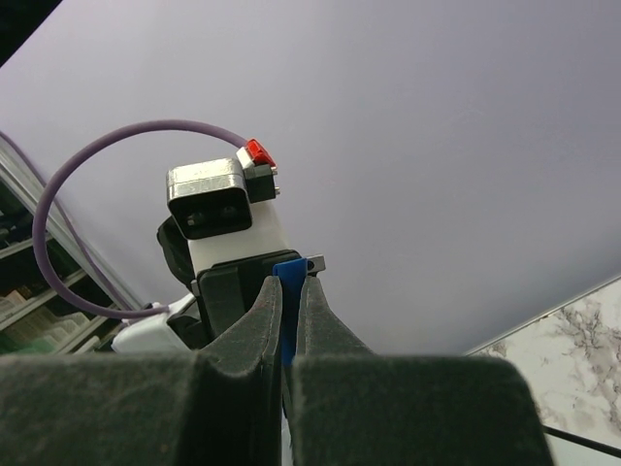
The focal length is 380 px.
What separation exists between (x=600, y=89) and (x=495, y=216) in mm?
241

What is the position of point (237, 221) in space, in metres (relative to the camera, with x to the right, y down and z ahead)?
(-0.044, -0.008, 0.223)

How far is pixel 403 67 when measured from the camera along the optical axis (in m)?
0.600

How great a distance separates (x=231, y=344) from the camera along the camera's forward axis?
3.20 inches

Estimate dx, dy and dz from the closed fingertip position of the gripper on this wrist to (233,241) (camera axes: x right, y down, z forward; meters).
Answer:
(-0.042, -0.016, 0.080)

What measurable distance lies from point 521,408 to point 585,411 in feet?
1.919

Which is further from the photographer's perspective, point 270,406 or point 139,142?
point 139,142

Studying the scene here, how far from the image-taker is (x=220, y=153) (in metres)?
0.679

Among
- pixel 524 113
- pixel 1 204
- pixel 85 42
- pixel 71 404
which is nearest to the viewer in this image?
pixel 71 404

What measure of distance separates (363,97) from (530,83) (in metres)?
0.258

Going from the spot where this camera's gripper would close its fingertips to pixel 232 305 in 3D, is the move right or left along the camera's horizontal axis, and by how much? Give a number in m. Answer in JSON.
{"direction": "left", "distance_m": 0.038}

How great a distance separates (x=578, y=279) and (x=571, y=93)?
317 mm

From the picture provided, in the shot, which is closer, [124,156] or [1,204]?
[124,156]

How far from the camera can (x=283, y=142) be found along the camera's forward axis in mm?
661

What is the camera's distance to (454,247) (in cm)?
68.1

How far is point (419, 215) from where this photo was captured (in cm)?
67.1

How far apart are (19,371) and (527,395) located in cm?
4.5

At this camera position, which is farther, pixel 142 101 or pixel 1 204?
pixel 1 204

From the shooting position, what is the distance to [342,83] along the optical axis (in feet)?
2.027

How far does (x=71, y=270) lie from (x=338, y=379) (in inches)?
110.44

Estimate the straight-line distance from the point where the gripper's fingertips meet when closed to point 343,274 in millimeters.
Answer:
583

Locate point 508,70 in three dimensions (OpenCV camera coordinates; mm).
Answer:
(303, -254, 583)

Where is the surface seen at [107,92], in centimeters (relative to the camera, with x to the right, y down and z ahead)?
(-36.8, -25.4, 67.3)

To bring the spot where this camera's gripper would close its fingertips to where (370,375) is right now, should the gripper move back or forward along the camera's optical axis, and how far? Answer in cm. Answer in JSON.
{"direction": "back", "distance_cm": 11.6}

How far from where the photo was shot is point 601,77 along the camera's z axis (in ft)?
1.874

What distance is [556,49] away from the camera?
0.567m

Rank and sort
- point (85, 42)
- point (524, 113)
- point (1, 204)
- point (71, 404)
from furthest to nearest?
point (1, 204)
point (85, 42)
point (524, 113)
point (71, 404)
